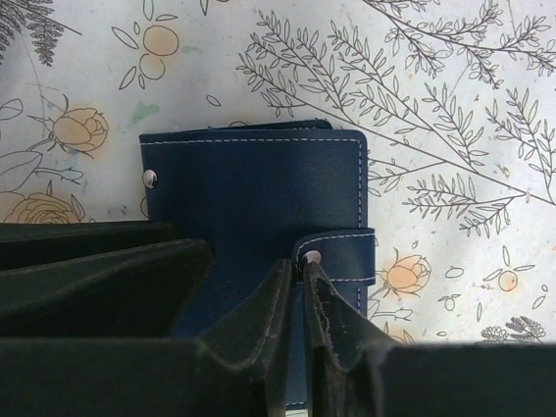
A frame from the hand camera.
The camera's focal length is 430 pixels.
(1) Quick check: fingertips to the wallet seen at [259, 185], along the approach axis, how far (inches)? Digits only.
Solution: 0.9
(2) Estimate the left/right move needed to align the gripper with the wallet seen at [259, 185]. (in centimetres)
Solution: 1.3 to the left
